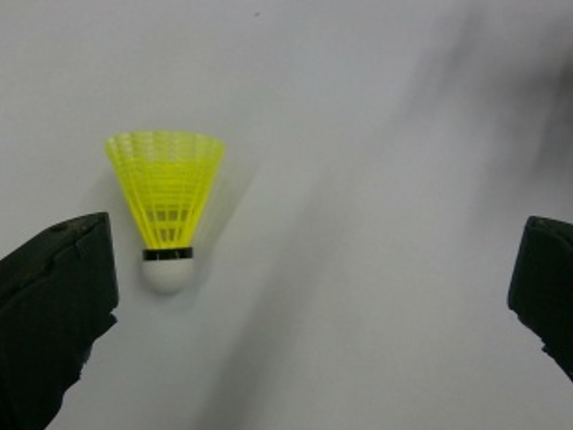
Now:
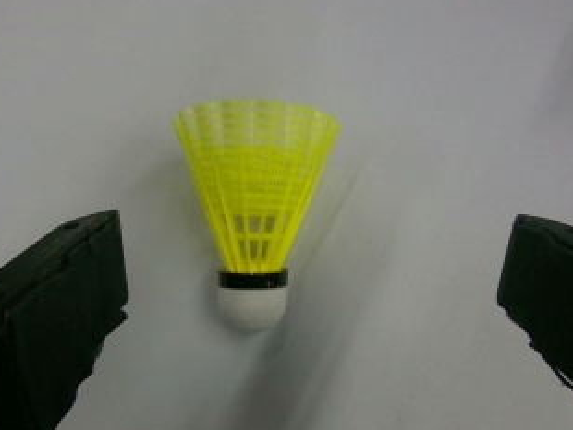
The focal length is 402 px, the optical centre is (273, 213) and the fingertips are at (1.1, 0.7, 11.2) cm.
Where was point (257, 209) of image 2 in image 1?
[162, 204]
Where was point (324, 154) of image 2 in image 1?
[211, 164]
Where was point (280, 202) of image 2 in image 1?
[177, 198]
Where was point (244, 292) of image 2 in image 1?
[159, 262]
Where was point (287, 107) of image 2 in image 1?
[175, 134]
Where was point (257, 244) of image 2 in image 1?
[165, 229]
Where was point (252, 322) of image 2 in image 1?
[166, 284]
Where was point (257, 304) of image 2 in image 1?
[168, 270]
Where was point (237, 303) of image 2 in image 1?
[154, 271]
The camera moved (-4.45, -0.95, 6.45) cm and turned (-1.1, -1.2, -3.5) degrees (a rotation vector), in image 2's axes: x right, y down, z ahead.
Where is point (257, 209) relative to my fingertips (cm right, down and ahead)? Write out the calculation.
Same point in image 1: (162, 204)
Lens distortion: small
Corrected for the turn = (162, 204) rotated by (1.1, 1.2, 3.5) degrees = (172, 190)
Disparity in x = 172 - 257 = -85 px
Pixels from centre = 172 - 273 = -101 px
Depth = (focal length · move right - pixels from centre · move ahead) / disparity = (402 · (-4.45) - (-101) · 6.45) / (-85) = (-1788.9 - (-651.45)) / (-85) = -1137.45 / (-85) = 13.4 cm
Right of the camera = (x - centre x) · depth / focal length = (257 - 273) · 13.4 / 402 = -0.5 cm
Down from the camera = (y - centre y) · depth / focal length = (209 - 213) · 13.4 / 402 = -0.1 cm
Offset = (right, down, depth) - fingertips = (-0.5, -0.1, 13.4) - (1.1, 0.7, 11.2) = (-1.6, -0.8, 2.2) cm
Would closing now pinch that exact spot? no
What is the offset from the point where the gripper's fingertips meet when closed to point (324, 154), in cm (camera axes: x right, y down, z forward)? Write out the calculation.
Same point in image 1: (211, 164)
Lens distortion: small
Corrected for the turn = (211, 164) rotated by (1.1, 1.2, 3.5) degrees = (223, 153)
Disparity in x = 223 - 324 = -101 px
Pixels from centre = 223 - 273 = -50 px
Depth = (focal length · move right - pixels from centre · move ahead) / disparity = (402 · (-4.45) - (-50) · 6.45) / (-101) = (-1788.9 - (-322.5)) / (-101) = -1466.4 / (-101) = 14.5 cm
Right of the camera = (x - centre x) · depth / focal length = (324 - 273) · 14.5 / 402 = 1.8 cm
Down from the camera = (y - centre y) · depth / focal length = (154 - 213) · 14.5 / 402 = -2.1 cm
Offset = (right, down, depth) - fingertips = (1.8, -2.1, 14.5) - (1.1, 0.7, 11.2) = (0.7, -2.8, 3.3) cm
Would closing now pinch that exact spot? no
